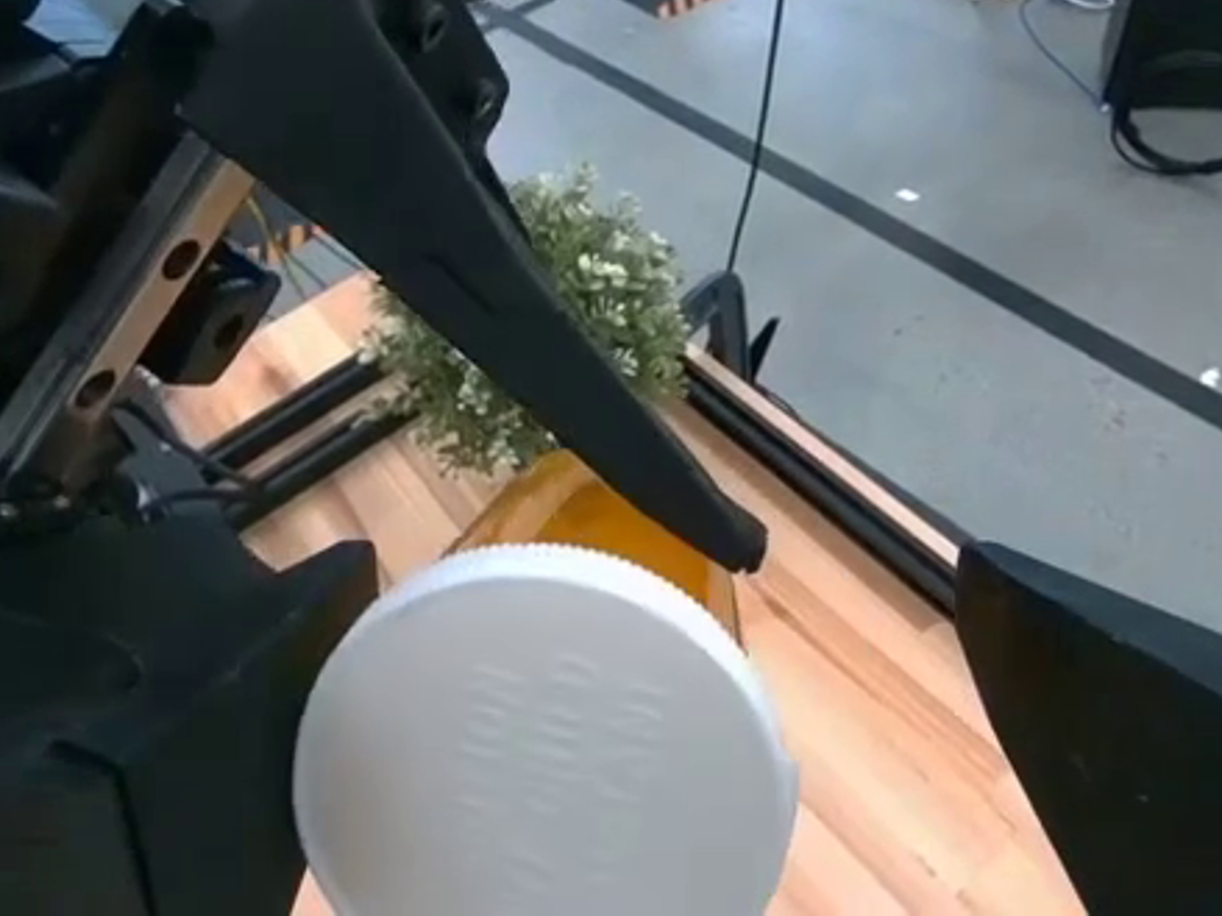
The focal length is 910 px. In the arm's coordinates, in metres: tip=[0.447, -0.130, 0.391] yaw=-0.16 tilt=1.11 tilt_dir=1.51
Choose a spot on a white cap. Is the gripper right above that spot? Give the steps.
White cap: at (546, 772)
Spot straight below the gripper: (678, 572)
Offset right in the image: about -0.013 m
Offset up in the image: about -0.028 m
Image right, in the arm's axes = (cos(yaw), sin(yaw)) = (cos(-0.16), sin(-0.16)) = (0.987, -0.159)
Image up, in the arm's axes = (-sin(yaw), cos(yaw)) = (0.159, 0.987)
Move = offset right * image right + offset up * image up = -0.013 * (0.987, -0.159) + (-0.028) * (0.159, 0.987) = (-0.017, -0.026) m
New position = tip + move = (0.447, -0.130) + (-0.017, -0.026) = (0.430, -0.156) m
Distance to move = sqrt((-0.017)^2 + (-0.026)^2) = 0.031 m
Lined up (within 0.02 m)? 0.031 >= 0.02, so no
